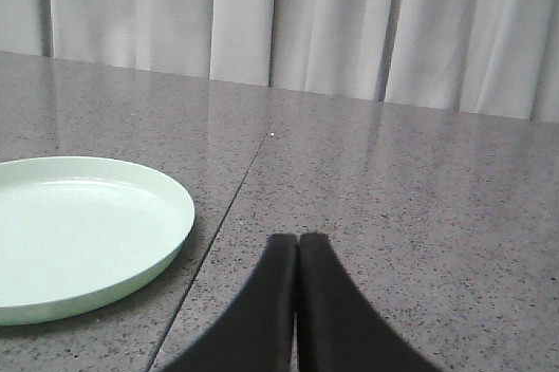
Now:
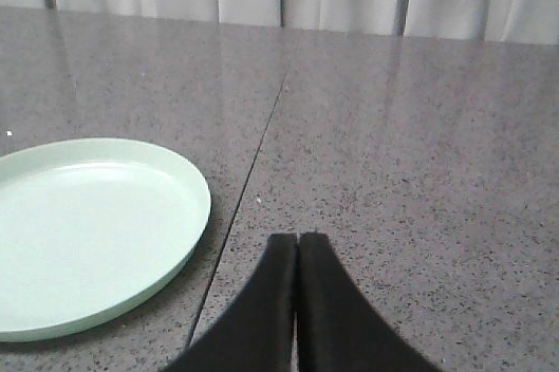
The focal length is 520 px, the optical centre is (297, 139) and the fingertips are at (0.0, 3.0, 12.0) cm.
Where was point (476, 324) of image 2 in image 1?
[452, 338]
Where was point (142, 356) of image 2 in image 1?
[114, 347]
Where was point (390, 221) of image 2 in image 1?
[369, 248]
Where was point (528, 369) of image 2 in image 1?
out of view
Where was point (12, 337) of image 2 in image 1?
out of view
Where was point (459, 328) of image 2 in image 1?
[436, 340]
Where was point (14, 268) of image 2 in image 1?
out of view
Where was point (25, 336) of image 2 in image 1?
out of view
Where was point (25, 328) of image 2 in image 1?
out of view
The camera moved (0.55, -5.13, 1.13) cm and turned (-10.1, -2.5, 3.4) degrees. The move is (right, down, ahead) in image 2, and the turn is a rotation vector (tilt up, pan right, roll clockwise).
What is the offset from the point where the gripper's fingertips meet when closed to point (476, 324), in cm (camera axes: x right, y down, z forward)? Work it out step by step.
In image 1: (452, 338)
Lens distortion: small
Corrected for the turn = (452, 338) rotated by (10.1, 2.5, -3.4) degrees = (477, 231)
Shift in y = 231 - 324 = -93 px
Pixels from centre = 231 - 139 = 92 px
Depth = (focal length × move down - pixels from centre × move ahead) / shift = (520 × (-5.13) - 92 × 1.13) / (-93) = (-2667.6 - 103.96) / (-93) = -2771.56 / (-93) = 29.8 cm
Right of the camera = (x - centre x) × depth / focal length = (476 - 297) × 29.8 / 520 = 10.3 cm
Down from the camera = (y - centre y) × depth / focal length = (324 - 139) × 29.8 / 520 = 10.6 cm
From the fingertips = (right, down, depth) - fingertips = (10.3, 10.6, 29.8) - (0.0, 3.0, 12.0) = (10.3, 7.6, 17.8) cm
If I closed now, would that point be between the fingertips? no
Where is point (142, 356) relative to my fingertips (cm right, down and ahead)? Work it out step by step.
In image 1: (114, 347)
Lens distortion: small
Corrected for the turn = (114, 347) rotated by (10.1, 2.5, -3.4) degrees = (157, 254)
Shift in y = 254 - 356 = -102 px
Pixels from centre = 254 - 139 = 115 px
Depth = (focal length × move down - pixels from centre × move ahead) / shift = (520 × (-5.13) - 115 × 1.13) / (-102) = (-2667.6 - 129.95) / (-102) = -2797.55 / (-102) = 27.4 cm
Right of the camera = (x - centre x) × depth / focal length = (142 - 297) × 27.4 / 520 = -8.2 cm
Down from the camera = (y - centre y) × depth / focal length = (356 - 139) × 27.4 / 520 = 11.4 cm
From the fingertips = (right, down, depth) - fingertips = (-8.2, 11.4, 27.4) - (0.0, 3.0, 12.0) = (-8.2, 8.4, 15.4) cm
If I closed now, would that point be between the fingertips? no
